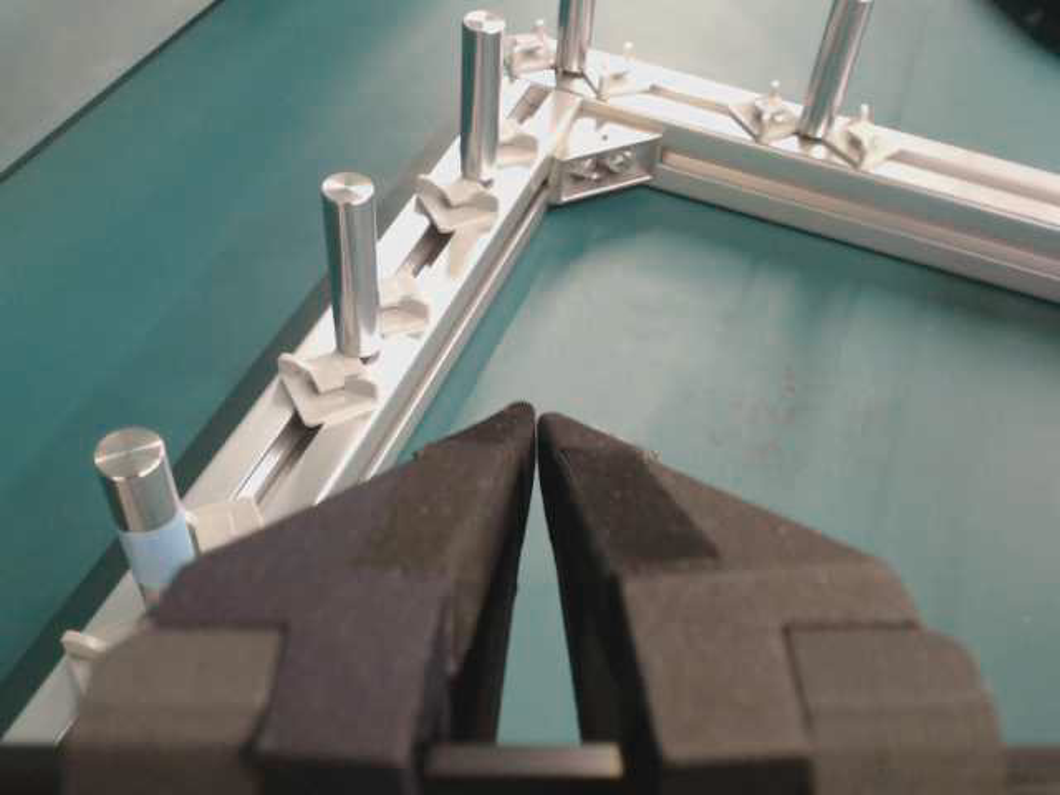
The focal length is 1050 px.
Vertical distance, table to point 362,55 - 0 mm
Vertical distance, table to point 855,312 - 0 mm
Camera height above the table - 223 mm
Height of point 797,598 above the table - 165 mm
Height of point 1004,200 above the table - 25 mm
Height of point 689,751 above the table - 169 mm
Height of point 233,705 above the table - 166 mm
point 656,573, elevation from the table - 162 mm
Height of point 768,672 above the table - 168 mm
